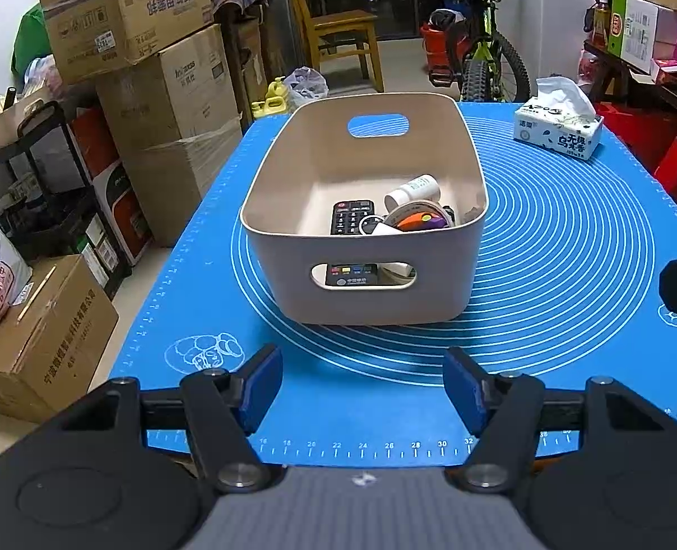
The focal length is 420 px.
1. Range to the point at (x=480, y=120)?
Roughly 684 millimetres from the viewpoint.
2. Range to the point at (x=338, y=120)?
Roughly 530 millimetres from the viewpoint.
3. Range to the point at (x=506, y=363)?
Roughly 331 millimetres from the viewpoint.
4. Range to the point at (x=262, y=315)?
Roughly 414 millimetres from the viewpoint.
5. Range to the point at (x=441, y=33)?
Roughly 1960 millimetres from the viewpoint.
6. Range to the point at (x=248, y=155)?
Roughly 691 millimetres from the viewpoint.
